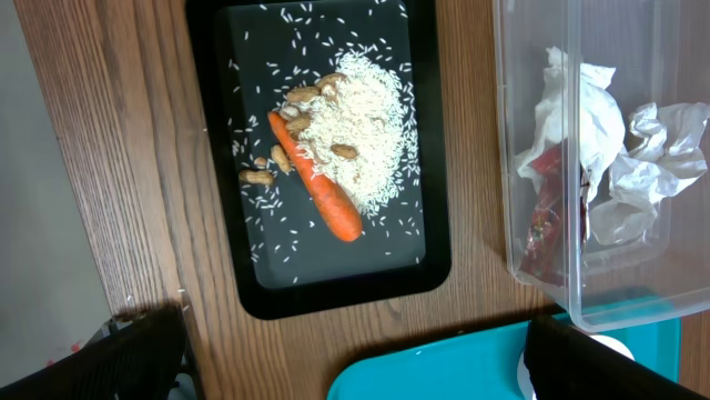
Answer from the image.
distance from camera to the spot at (653, 376)? Reply in plain English. -> The depth of the spot at (653, 376) is 6.2 centimetres.
How far off is the spot at (190, 116) from whoever took this picture? Reply in plain English. -> The range from the camera to the spot at (190, 116) is 29.7 centimetres.
is the spot at (69, 331) further away than 60 centimetres from cam -> No
Report the depth value at the spot at (492, 148). Reply in plain English. -> From the viewpoint of this photo, the spot at (492, 148) is 35.1 centimetres away.
Tell me the distance from the viewpoint to the spot at (442, 109). Reply in plain English. -> The picture puts the spot at (442, 109) at a depth of 33.2 centimetres.
depth of the spot at (260, 252)
Reply in plain English. -> The spot at (260, 252) has a depth from the camera of 32.9 centimetres.
